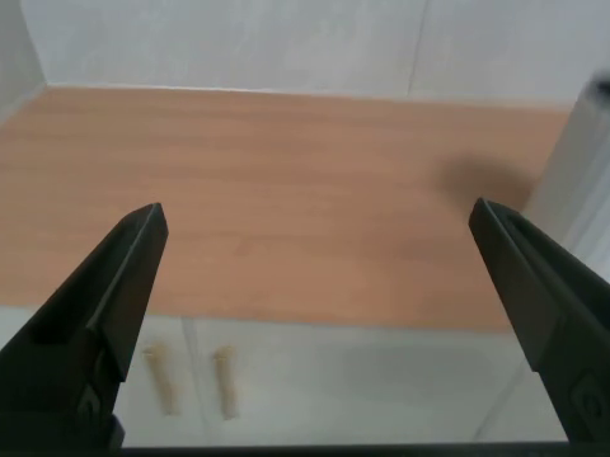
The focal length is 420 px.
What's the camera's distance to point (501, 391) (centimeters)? Approximately 53.4 centimeters
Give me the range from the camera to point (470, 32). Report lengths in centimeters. Approximately 80.1 centimeters
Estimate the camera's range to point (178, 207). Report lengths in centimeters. Approximately 54.3 centimeters
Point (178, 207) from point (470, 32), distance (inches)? Approximately 25.7 inches
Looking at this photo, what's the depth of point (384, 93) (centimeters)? Approximately 88.1 centimeters
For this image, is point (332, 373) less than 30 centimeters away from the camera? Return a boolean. False
